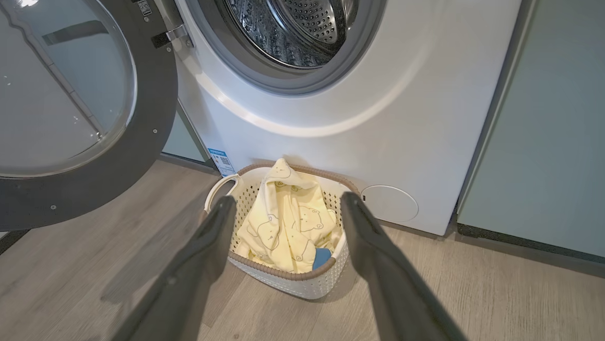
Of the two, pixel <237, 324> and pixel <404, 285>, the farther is pixel <237, 324>.
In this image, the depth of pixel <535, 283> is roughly 47.1 cm.
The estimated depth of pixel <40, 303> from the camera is 62.2 cm.
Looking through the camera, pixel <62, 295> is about 62.9 cm away.
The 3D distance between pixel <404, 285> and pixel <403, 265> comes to 0.7 cm.
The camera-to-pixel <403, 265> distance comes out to 7.8 cm.
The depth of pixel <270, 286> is 54.4 cm.
